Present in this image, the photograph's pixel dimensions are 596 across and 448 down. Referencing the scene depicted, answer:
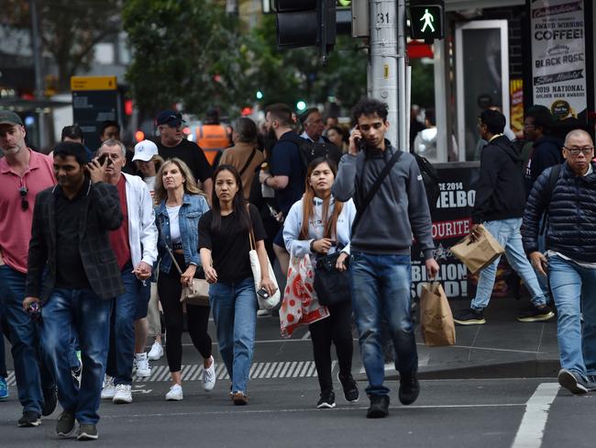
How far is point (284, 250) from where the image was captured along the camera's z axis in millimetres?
24359

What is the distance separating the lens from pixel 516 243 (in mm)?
24609

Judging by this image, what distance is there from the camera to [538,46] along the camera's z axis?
28594 millimetres

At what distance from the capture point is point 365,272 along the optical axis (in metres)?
16.5

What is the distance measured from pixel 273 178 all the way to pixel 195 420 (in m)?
8.10

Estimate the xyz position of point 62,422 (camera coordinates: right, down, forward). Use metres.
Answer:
(-1.41, 1.19, 15.95)

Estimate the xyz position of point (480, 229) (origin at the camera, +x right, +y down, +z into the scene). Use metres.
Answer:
(1.38, 0.04, 19.98)

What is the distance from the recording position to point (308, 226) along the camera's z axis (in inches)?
708

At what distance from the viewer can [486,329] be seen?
24.0 m

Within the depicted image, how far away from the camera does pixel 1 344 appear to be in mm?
19266

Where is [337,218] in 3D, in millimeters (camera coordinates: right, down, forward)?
(269, -34, 17891)

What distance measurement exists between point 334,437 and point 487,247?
510 centimetres

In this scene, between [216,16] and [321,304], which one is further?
[216,16]

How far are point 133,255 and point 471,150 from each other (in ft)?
66.3

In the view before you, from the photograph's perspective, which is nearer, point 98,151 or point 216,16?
point 98,151

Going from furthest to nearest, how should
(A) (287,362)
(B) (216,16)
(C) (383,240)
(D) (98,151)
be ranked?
(B) (216,16) → (A) (287,362) → (D) (98,151) → (C) (383,240)

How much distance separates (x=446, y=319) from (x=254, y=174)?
35.0ft

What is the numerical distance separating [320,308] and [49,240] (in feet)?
8.88

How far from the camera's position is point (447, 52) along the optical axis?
3581cm

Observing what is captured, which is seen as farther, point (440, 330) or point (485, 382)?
point (485, 382)

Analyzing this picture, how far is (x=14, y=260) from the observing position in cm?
1759

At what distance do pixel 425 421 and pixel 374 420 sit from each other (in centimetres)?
42

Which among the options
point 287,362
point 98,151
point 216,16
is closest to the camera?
point 98,151
